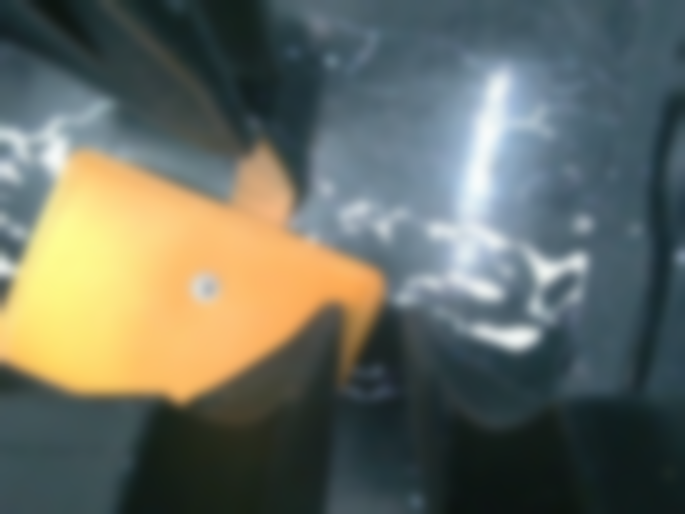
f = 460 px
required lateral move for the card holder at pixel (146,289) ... left
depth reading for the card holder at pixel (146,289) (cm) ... 14.3
